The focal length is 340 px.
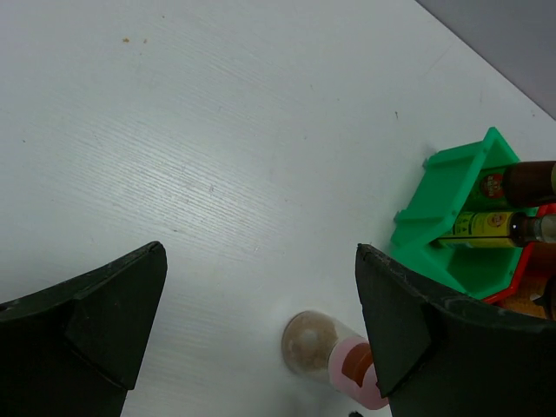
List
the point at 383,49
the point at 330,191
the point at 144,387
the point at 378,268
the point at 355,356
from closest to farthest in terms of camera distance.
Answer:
the point at 378,268 < the point at 355,356 < the point at 144,387 < the point at 330,191 < the point at 383,49

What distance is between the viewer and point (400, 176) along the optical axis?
0.426 metres

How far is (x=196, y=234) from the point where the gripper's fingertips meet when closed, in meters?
0.180

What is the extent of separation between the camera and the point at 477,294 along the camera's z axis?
1.279 feet

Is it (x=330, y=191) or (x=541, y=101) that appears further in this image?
(x=541, y=101)

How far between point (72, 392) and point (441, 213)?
0.357m

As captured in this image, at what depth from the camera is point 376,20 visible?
42.9cm

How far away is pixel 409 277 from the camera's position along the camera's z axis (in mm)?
100

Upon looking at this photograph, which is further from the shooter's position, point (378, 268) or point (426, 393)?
point (378, 268)

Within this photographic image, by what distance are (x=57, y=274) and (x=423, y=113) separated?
1.485 feet

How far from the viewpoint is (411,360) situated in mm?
87

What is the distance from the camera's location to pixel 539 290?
0.374 meters

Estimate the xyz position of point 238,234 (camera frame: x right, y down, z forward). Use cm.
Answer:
(-3.2, 2.3, 33.4)

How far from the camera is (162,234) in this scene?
0.305 metres

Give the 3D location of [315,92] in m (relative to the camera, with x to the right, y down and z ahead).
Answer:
(0.050, -0.134, 0.383)

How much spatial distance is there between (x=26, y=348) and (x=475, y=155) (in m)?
0.421

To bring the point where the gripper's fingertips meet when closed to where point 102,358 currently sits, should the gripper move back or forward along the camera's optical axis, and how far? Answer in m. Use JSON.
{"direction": "back", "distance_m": 0.054}

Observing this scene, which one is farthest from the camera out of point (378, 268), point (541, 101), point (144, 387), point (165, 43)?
point (541, 101)

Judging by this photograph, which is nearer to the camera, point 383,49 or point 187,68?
point 187,68

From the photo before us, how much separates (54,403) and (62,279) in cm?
22.6

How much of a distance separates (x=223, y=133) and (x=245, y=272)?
0.138 meters

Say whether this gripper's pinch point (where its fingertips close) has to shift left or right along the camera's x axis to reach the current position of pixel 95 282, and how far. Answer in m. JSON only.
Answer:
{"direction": "left", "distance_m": 0.045}

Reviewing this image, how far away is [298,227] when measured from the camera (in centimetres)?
36.2

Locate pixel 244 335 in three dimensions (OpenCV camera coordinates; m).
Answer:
(-0.026, 0.120, 0.329)

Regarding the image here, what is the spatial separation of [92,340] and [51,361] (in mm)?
16

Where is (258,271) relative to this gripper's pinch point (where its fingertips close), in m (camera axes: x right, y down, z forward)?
(-0.008, 0.043, 0.190)

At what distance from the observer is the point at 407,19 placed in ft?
1.480
